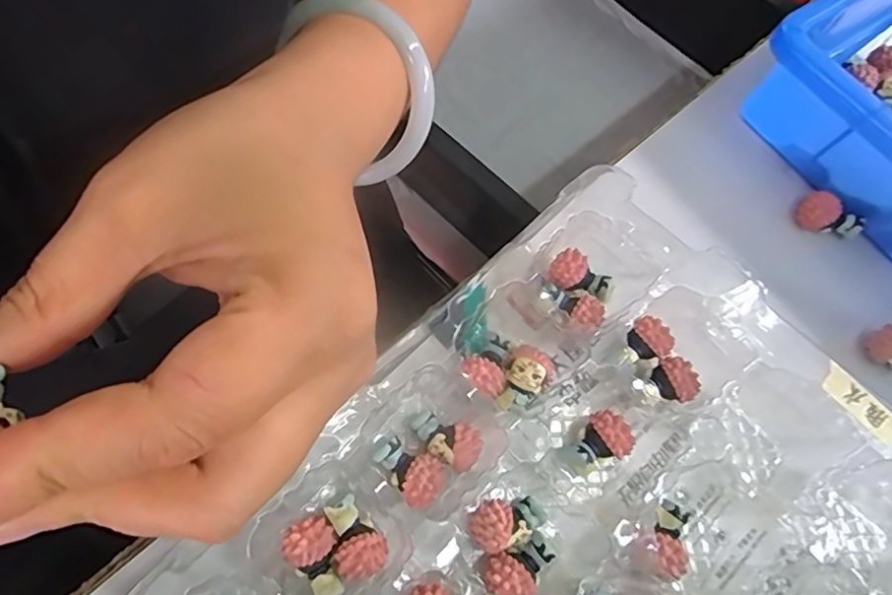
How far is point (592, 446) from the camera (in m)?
0.228
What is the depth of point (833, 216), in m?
0.286
